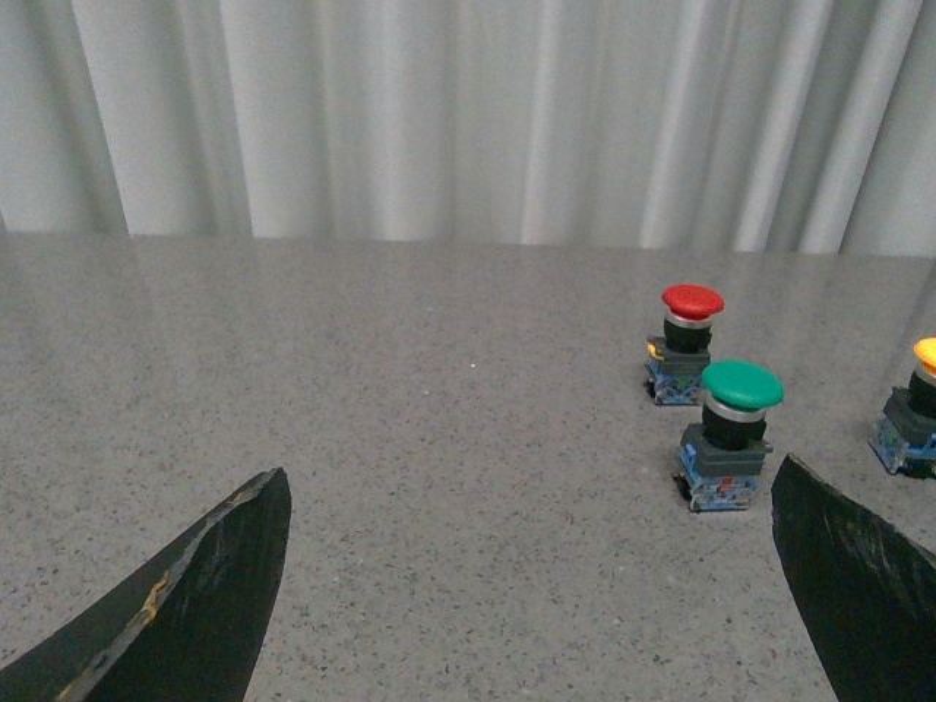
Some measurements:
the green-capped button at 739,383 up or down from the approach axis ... down
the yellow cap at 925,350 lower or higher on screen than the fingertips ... higher
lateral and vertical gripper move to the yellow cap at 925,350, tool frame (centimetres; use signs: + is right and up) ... (24, -8)
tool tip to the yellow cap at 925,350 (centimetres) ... 32
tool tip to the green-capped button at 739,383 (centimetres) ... 21
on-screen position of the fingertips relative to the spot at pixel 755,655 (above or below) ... above
